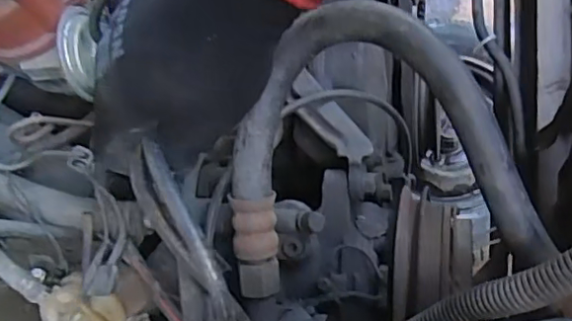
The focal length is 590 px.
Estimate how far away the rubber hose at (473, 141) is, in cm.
33.6
